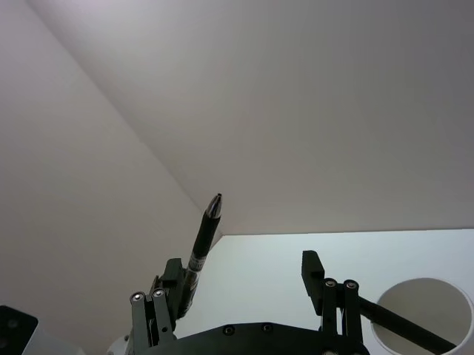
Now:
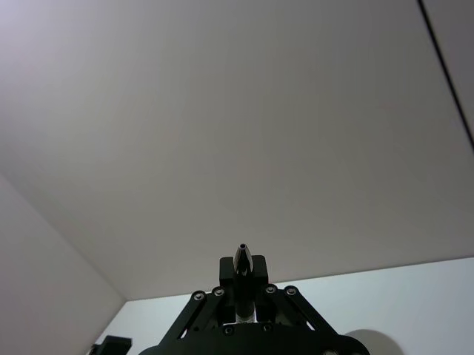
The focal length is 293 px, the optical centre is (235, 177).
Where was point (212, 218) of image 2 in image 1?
[292, 167]
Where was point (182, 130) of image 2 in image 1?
[267, 78]
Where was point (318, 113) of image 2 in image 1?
[408, 57]
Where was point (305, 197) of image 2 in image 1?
[387, 151]
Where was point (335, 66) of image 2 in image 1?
out of view
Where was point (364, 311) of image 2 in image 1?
[438, 277]
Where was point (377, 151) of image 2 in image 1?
out of view
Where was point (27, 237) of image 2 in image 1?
[141, 170]
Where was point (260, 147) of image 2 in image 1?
[341, 96]
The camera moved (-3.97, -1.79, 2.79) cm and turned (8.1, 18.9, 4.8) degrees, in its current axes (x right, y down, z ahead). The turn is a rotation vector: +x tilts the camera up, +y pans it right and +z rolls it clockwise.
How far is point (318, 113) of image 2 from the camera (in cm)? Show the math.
Match in image 1: (408, 57)
Lens distortion: small
Without the rotation = (408, 57) rotated by (-8.1, -18.9, -4.8) degrees = (284, 106)
Disparity in x = 284 − 318 = -34 px
Pixels from centre = 284 − 235 = 49 px
Depth = (focal length × move right − pixels from centre × move ahead) ÷ disparity = (293 × (-3.97) − 49 × 2.79) ÷ (-34) = (-1163.21 − 136.71) ÷ (-34) = -1299.92 ÷ (-34) = 38.2 cm
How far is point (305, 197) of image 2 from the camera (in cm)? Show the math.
Match in image 1: (387, 151)
Lens distortion: small
Without the rotation = (387, 151) rotated by (-8.1, -18.9, -4.8) degrees = (278, 186)
Disparity in x = 278 − 305 = -27 px
Pixels from centre = 278 − 235 = 43 px
Depth = (focal length × move right − pixels from centre × move ahead) ÷ disparity = (293 × (-3.97) − 43 × 2.79) ÷ (-27) = (-1163.21 − 119.97) ÷ (-27) = -1283.18 ÷ (-27) = 47.5 cm
